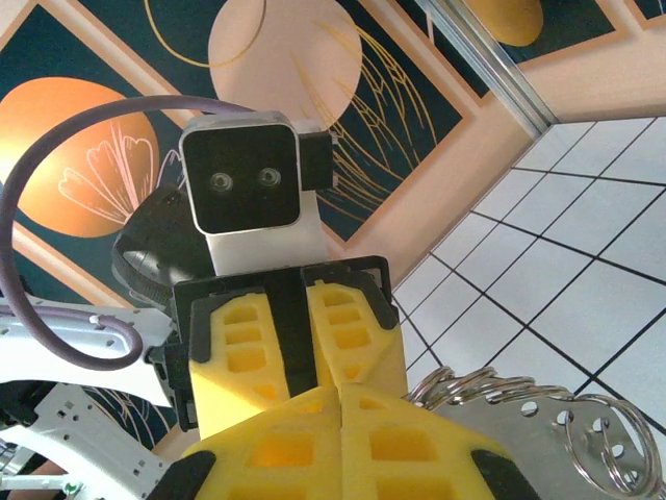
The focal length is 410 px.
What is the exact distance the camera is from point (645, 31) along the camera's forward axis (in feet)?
1.474

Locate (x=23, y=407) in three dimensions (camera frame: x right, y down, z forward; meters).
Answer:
(-0.289, 0.143, 0.380)

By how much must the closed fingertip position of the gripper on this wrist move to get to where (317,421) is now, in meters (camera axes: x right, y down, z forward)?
(-0.005, -0.005, -0.020)

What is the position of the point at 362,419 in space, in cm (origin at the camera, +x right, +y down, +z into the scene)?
(0.5, 2.9, 7.3)

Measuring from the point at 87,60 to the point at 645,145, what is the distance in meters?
0.794

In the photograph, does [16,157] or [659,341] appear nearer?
[659,341]

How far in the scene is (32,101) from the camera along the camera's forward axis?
2.129 feet

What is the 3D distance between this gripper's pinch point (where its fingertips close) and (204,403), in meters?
0.042

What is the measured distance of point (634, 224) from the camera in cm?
41.6

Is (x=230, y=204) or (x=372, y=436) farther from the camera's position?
(x=230, y=204)

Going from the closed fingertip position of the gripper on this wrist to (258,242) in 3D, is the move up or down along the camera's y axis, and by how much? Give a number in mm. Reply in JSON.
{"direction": "up", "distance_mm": 40}

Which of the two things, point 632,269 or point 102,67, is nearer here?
point 632,269

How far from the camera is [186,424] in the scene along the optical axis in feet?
0.582

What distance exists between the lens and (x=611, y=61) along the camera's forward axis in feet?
1.702

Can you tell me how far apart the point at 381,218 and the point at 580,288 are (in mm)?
397

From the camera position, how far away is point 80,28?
631 mm

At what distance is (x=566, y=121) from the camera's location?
27.49 inches

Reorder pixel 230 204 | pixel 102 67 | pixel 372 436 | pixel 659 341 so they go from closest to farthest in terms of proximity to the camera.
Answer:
pixel 372 436, pixel 230 204, pixel 659 341, pixel 102 67

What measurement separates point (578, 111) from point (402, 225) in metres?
0.336

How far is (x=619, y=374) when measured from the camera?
1.068 feet

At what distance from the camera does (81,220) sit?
70.7 centimetres

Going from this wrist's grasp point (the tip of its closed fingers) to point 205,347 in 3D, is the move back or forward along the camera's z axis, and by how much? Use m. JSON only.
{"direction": "forward", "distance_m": 0.029}

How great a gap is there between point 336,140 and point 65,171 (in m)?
0.461

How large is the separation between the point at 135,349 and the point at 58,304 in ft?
0.375

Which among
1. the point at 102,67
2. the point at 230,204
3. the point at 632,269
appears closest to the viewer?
the point at 230,204

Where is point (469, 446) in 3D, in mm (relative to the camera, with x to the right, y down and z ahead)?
(21, 30, 64)

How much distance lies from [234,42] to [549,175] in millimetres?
533
